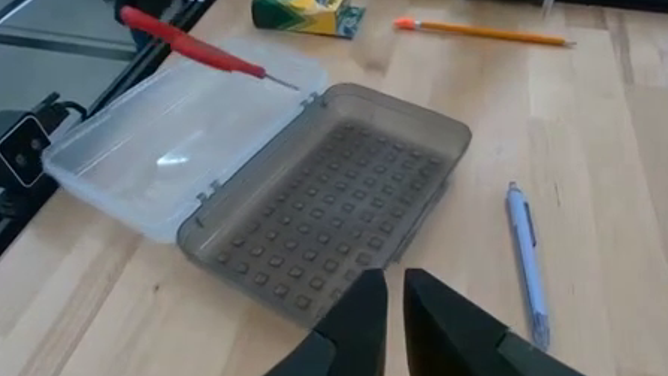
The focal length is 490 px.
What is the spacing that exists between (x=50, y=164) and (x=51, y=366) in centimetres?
16.3

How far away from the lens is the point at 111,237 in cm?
36.1

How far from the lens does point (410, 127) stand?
429 mm

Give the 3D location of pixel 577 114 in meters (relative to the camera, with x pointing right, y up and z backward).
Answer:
(0.231, 0.070, -0.455)

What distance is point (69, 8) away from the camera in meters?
2.32

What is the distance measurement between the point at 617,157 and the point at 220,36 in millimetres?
426

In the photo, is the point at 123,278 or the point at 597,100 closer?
the point at 123,278

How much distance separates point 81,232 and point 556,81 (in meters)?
0.46

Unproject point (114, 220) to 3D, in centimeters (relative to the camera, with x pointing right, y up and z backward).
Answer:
(-16.7, -2.5, -37.3)

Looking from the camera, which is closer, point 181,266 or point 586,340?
point 586,340

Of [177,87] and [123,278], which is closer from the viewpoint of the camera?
[123,278]

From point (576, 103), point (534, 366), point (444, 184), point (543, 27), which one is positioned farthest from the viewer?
point (543, 27)

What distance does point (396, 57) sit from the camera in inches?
20.66

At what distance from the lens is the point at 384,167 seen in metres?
0.40

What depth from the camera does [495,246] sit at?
13.75 inches

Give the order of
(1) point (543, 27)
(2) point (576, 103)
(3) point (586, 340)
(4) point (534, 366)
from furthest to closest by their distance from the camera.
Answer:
1. (1) point (543, 27)
2. (2) point (576, 103)
3. (3) point (586, 340)
4. (4) point (534, 366)

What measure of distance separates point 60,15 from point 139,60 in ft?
7.01

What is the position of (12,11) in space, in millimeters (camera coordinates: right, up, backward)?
(-1477, 812, -2311)

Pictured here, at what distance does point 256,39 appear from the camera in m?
0.55

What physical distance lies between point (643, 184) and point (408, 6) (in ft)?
1.13

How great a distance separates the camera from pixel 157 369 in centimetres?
29.1

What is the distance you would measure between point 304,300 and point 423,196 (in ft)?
0.42

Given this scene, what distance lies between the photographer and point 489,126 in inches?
17.49
